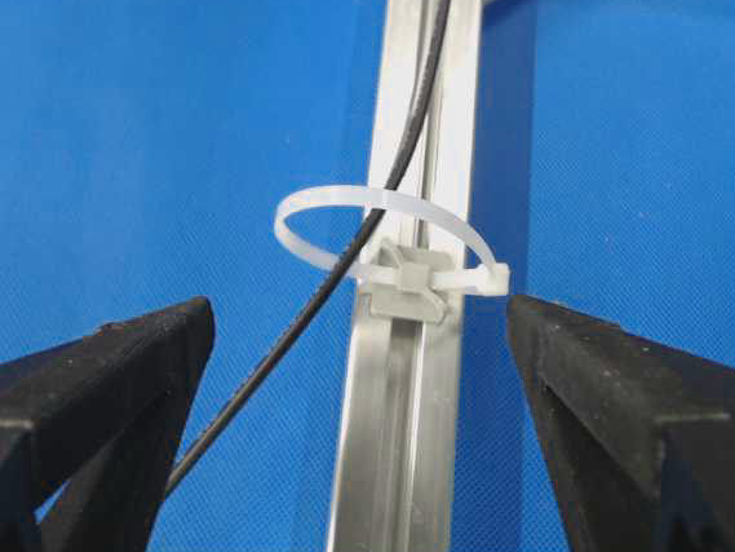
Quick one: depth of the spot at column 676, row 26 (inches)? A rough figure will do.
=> About 12 inches.
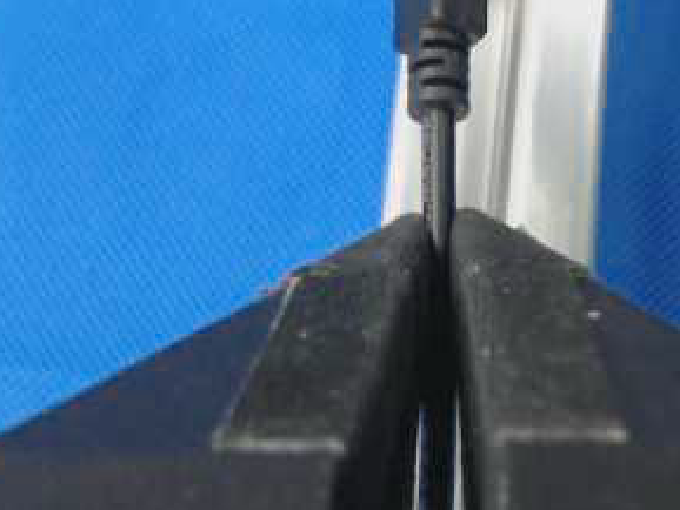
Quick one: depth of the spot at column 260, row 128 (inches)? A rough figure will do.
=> About 10 inches.
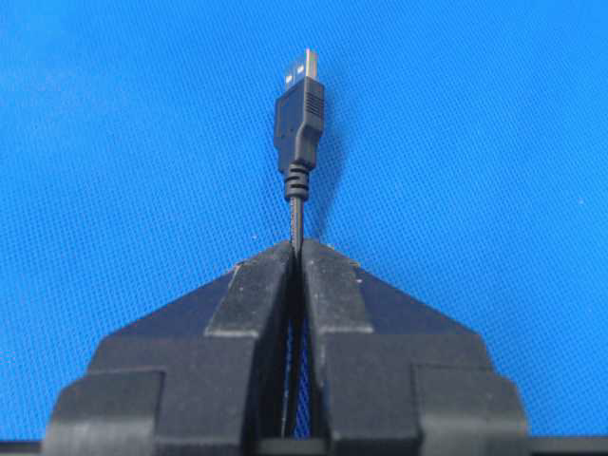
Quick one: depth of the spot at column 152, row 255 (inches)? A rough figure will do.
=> About 6 inches.
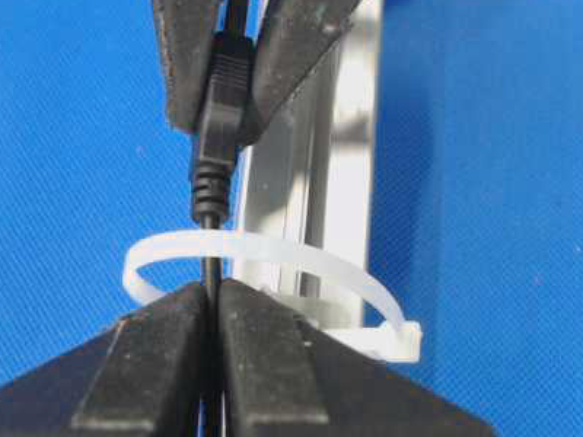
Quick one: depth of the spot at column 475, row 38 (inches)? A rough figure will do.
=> About 11 inches.
